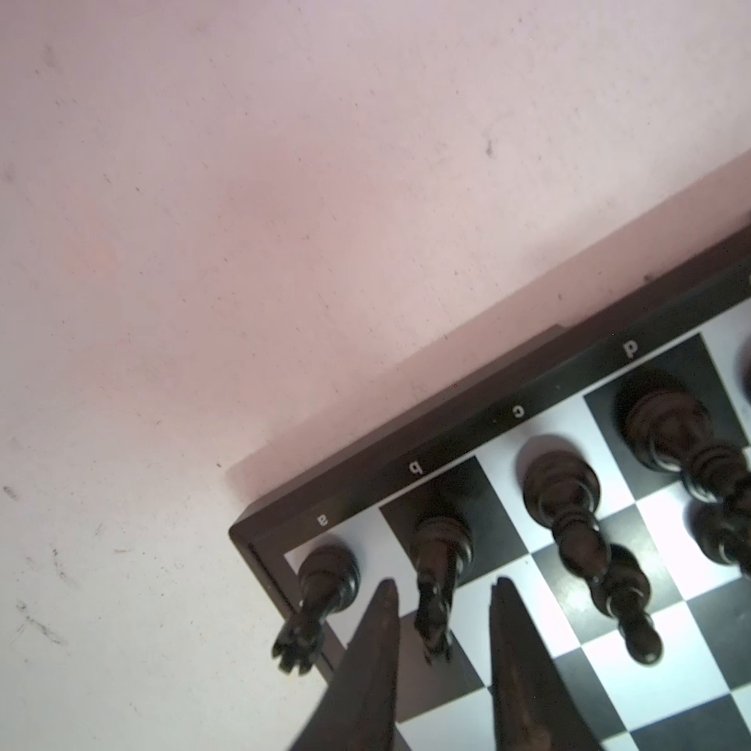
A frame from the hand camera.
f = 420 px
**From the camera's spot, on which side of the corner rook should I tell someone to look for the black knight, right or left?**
right

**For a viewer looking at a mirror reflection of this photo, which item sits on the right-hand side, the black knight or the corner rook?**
the corner rook

